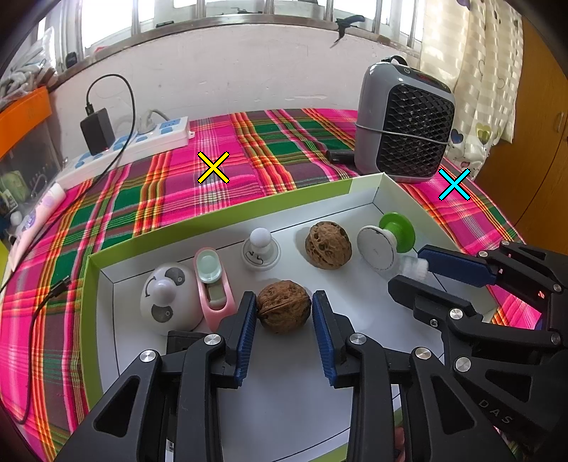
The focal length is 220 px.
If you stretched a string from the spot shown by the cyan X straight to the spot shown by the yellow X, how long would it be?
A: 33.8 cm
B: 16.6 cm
A
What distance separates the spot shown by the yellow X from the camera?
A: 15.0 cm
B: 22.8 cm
B
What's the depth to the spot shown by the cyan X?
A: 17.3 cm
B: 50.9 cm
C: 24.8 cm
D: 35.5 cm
C
